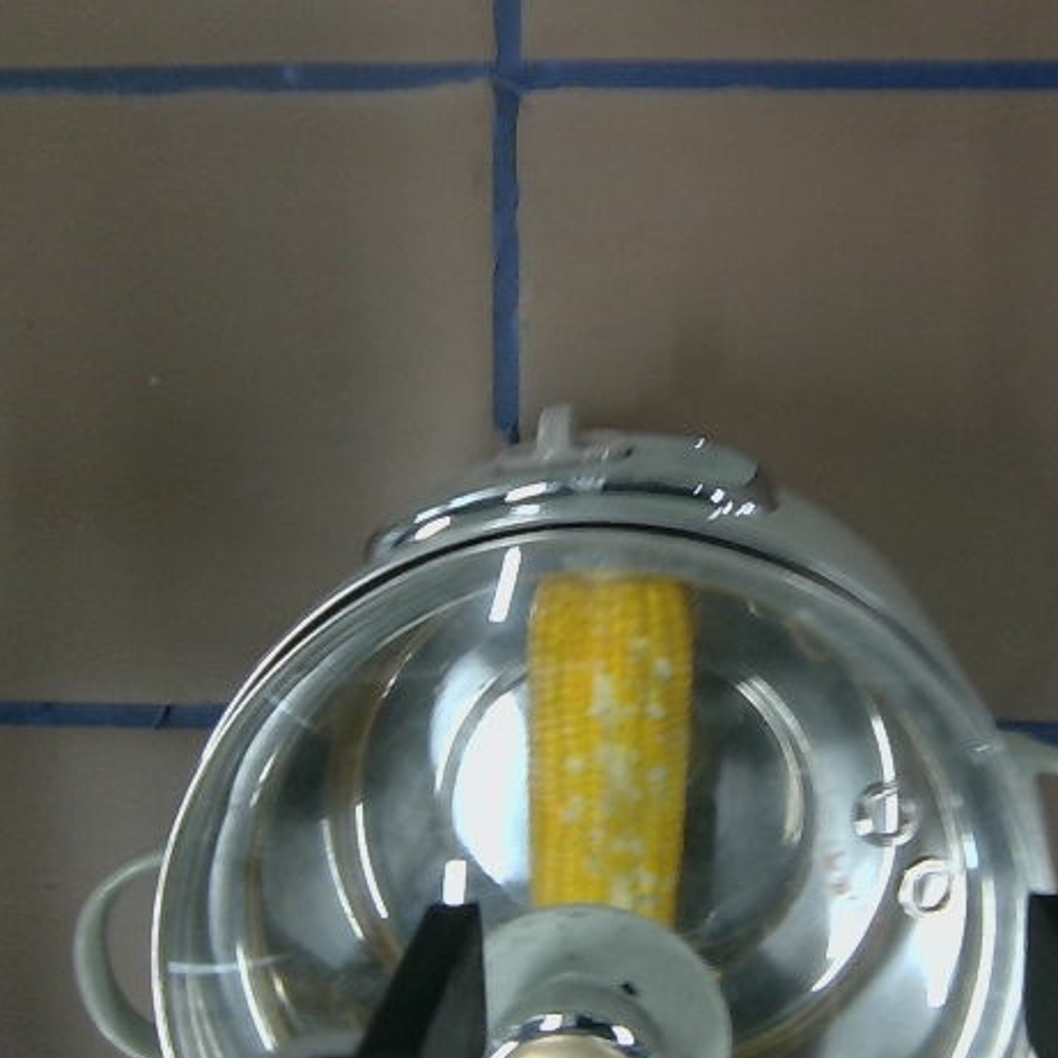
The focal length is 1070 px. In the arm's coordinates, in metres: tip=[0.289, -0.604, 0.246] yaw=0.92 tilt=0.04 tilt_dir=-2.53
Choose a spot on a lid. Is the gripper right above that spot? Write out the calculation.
Lid: at (662, 724)
Going straight down, the gripper lands at: (732, 662)
Error right in the picture ≈ -0.023 m
Error up in the picture ≈ -0.011 m
Picture right, in the arm's axes = (cos(yaw), sin(yaw)) = (cos(0.92), sin(0.92)) = (0.606, 0.796)
Picture up, in the arm's axes = (-sin(yaw), cos(yaw)) = (-0.796, 0.606)
Move = error right * picture right + error up * picture up = -0.023 * (0.606, 0.796) + (-0.011) * (-0.796, 0.606) = (-0.005, -0.025) m
Goal = tip + move = (0.289, -0.604) + (-0.005, -0.025) = (0.284, -0.629) m
Length of the move = sqrt((-0.005)^2 + (-0.025)^2) = 0.025 m
Lined up (within 0.02 m)? 0.025 >= 0.02, so no
